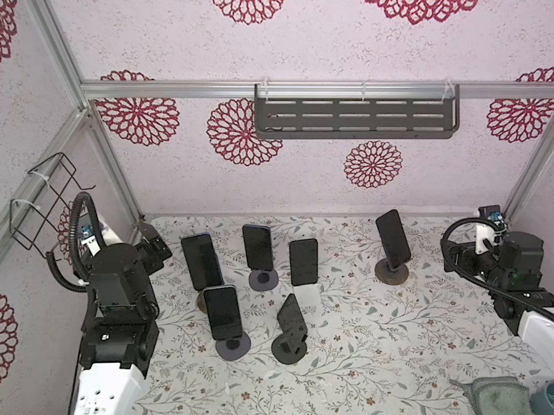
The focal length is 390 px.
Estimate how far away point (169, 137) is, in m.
1.070
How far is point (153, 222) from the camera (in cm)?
123.6
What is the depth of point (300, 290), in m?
1.054
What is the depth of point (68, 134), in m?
0.897
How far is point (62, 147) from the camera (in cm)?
86.4
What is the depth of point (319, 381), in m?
0.904
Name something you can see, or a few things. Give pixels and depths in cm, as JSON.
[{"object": "black phone", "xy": [292, 320], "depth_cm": 87.5}, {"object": "black phone on white stand", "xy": [302, 249], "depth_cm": 96.0}, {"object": "dark grey round stand", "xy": [288, 349], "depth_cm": 88.6}, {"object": "purple grey round stand front", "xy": [231, 349], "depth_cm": 95.2}, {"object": "black phone", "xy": [259, 250], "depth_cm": 99.6}, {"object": "grey round stand back", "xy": [262, 281], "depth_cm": 108.4}]
